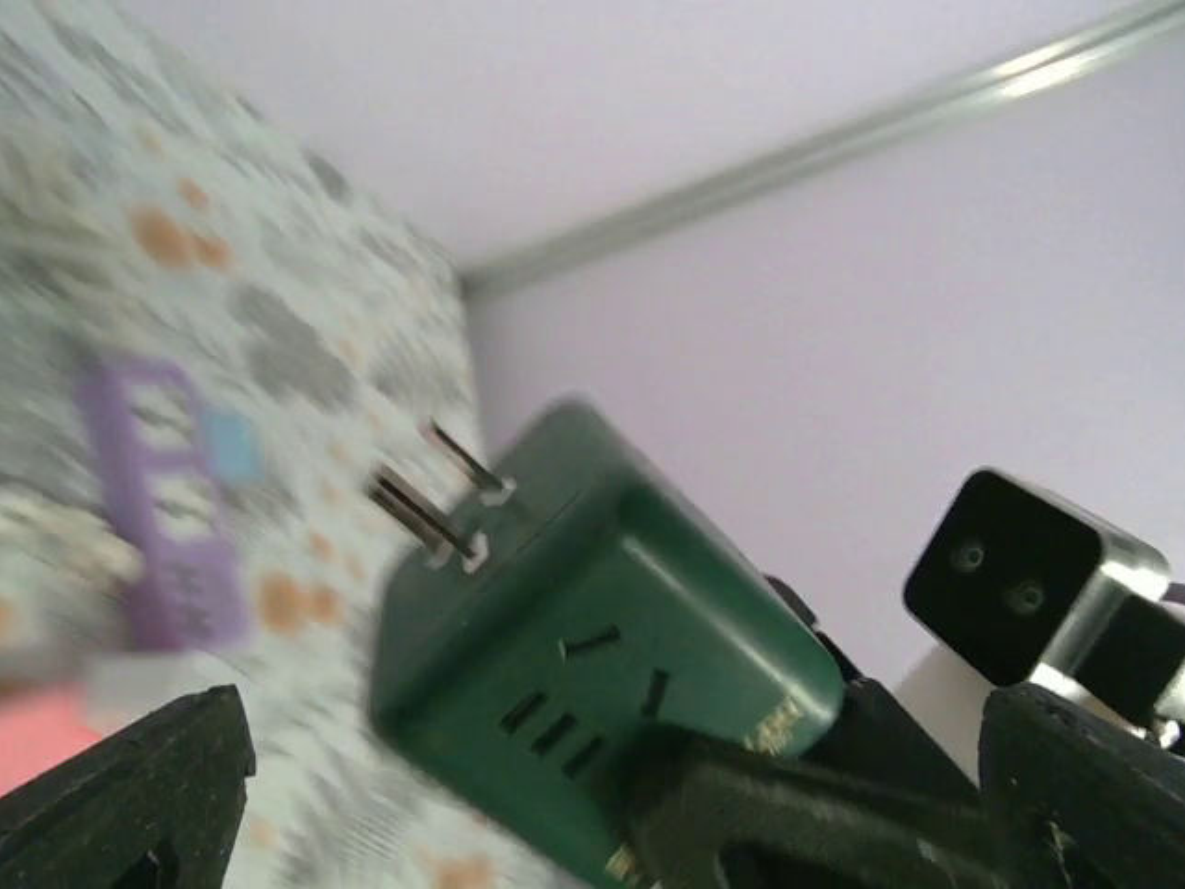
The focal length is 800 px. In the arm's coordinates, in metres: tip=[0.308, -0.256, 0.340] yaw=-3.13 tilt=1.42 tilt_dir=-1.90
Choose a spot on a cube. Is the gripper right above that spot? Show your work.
Cube: pixel (602, 613)
Going straight down, the gripper lands: left of the picture
Offset right in the picture ≈ 0.004 m
Offset up in the picture ≈ 0.019 m
Picture right, in the arm's axes = (cos(yaw), sin(yaw)) = (cos(-3.13), sin(-3.13)) = (-1.000, -0.012)
Picture up, in the arm's axes = (-sin(yaw), cos(yaw)) = (0.012, -1.000)
Move = offset right × picture right + offset up × picture up = 0.004 × (-1.000, -0.012) + 0.019 × (0.012, -1.000) = (-0.004, -0.019) m
Goal = tip + move = (0.308, -0.256) + (-0.004, -0.019) = (0.304, -0.275) m
Distance to move = √((-0.004)² + (-0.019)²) = 0.019 m
Lined up (within 0.02 m)? 0.019 < 0.02, so yes
